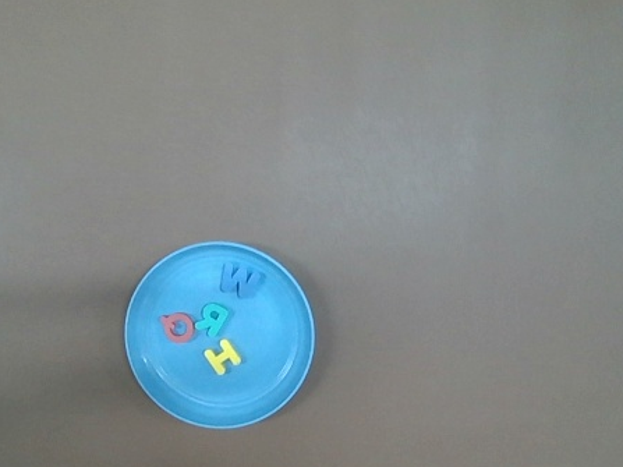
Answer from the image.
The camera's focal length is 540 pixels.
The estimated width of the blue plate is 19.7 cm.
